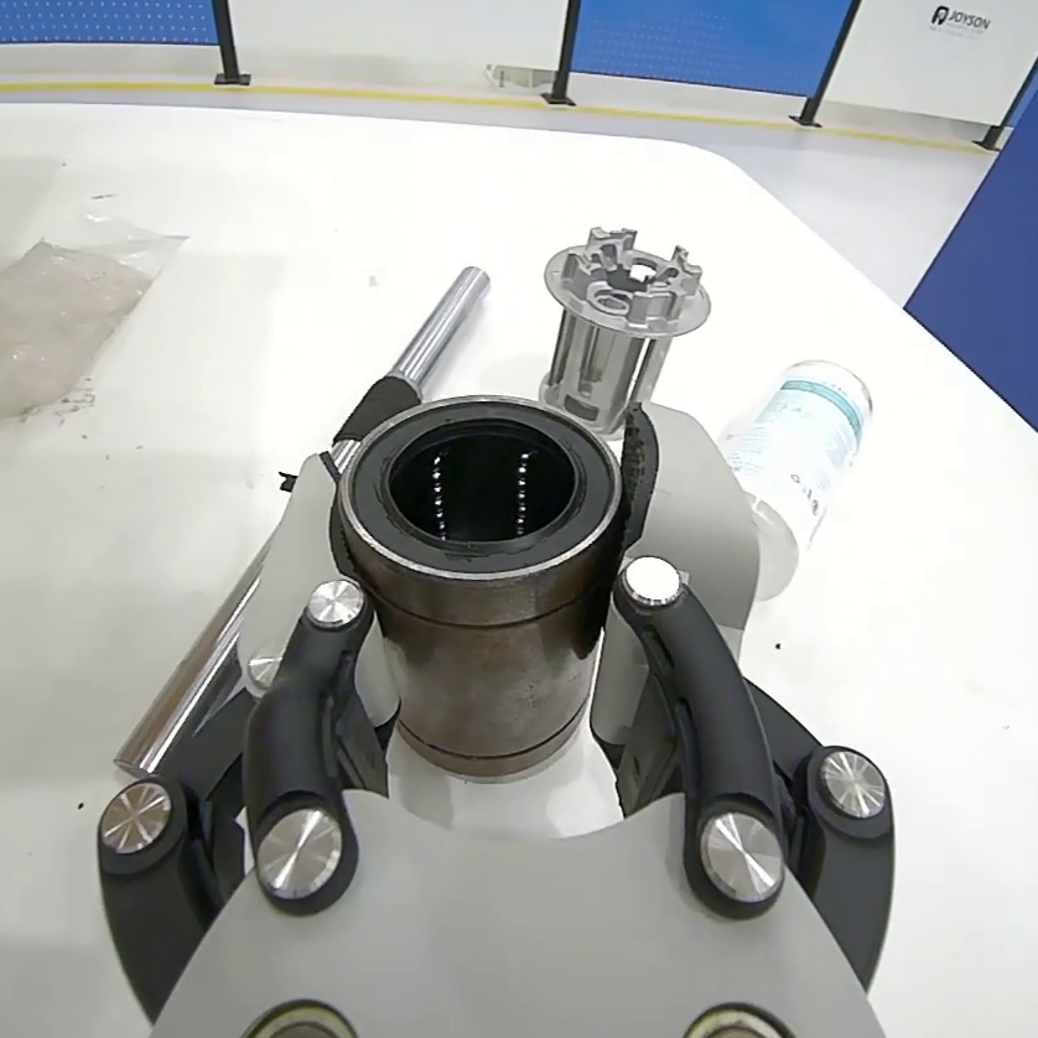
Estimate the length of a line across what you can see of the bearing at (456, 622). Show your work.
True span ≈ 7.6 cm
Opposite edges: (426, 759), (507, 397)
Apparent span = √((507 - 426)² + (759 - 397)²) = 371 px
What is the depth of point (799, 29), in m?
2.841
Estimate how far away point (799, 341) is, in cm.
29.8
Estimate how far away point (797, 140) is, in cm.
289.4
